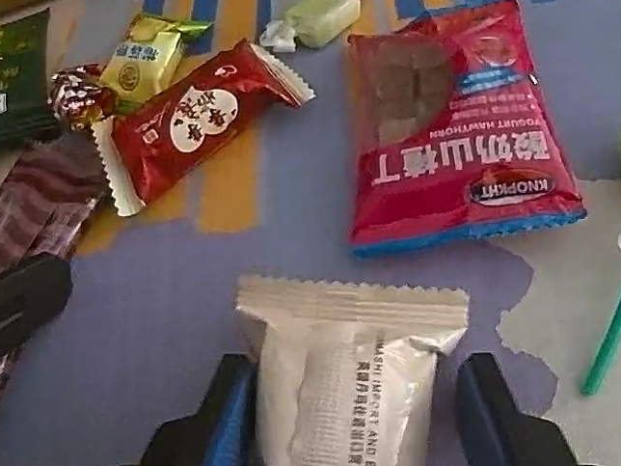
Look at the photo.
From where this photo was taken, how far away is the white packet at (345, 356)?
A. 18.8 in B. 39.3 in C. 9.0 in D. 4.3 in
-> D
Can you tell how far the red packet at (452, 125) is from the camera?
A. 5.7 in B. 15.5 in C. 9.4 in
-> A
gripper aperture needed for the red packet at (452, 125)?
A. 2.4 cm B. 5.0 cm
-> B
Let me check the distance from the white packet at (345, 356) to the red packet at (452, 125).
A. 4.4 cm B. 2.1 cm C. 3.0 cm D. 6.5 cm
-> D
